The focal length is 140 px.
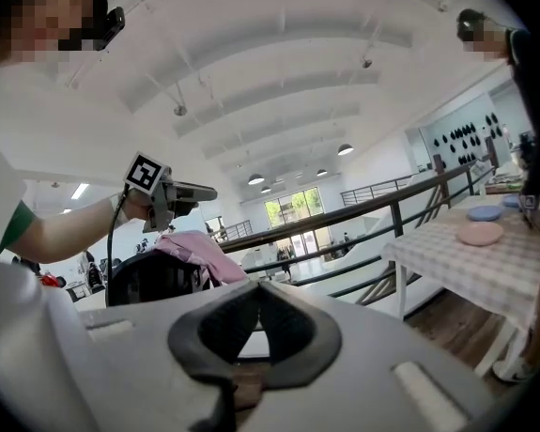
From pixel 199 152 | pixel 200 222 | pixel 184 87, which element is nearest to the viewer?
pixel 184 87

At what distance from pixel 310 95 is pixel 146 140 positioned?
4.346 metres

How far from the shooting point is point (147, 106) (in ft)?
5.693

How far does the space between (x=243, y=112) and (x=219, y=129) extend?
3.006 ft

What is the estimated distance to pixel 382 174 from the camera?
4615 millimetres

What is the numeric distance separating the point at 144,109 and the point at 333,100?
5188 mm

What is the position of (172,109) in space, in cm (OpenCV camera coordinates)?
(-212.2, -236.3, 223.5)

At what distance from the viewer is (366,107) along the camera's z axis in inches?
148.07

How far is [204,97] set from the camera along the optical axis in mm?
2332

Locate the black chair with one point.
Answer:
(146, 280)

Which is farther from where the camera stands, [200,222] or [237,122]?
[200,222]

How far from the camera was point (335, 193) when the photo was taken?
309.46 inches

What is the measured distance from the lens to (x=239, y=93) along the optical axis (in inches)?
103.03

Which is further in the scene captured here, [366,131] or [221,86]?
[366,131]

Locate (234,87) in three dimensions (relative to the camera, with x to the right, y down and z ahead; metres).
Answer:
(-0.742, -2.836, 2.396)

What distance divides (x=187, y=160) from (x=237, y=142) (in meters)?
1.944

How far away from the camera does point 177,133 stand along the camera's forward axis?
3079mm

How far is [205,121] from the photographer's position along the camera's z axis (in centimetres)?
311.6
